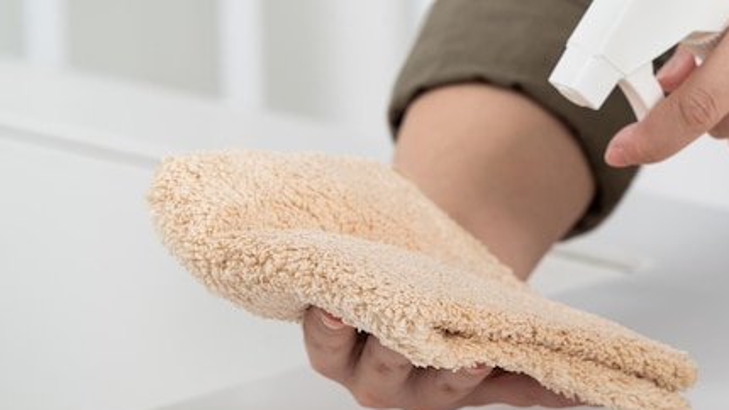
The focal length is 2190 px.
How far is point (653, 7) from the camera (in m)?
0.709
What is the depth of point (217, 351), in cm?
90.5
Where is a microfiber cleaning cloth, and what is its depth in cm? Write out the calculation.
Location: (397, 273)
Edges: (158, 177), (687, 405)
Span in the image = √((687 − 158)² + (405 − 177)²) = 576 px
Real span ≈ 19.0 cm
Depth = focal length × real span ÷ span in the image = 2190 × 19.0 ÷ 576 = 72.2 cm
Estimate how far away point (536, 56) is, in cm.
97.5
